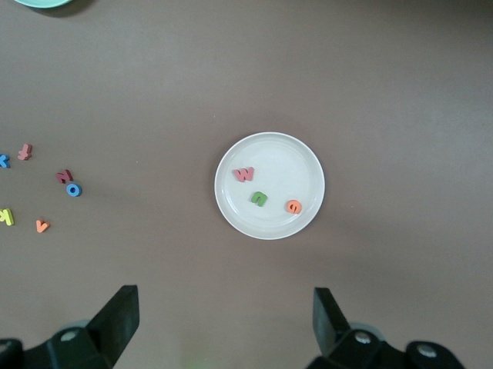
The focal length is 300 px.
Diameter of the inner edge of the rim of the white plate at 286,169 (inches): 7.4
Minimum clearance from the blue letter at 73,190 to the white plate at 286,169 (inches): 10.3
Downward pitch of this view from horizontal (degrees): 78
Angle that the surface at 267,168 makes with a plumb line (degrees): 88
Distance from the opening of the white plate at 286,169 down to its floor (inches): 0.7
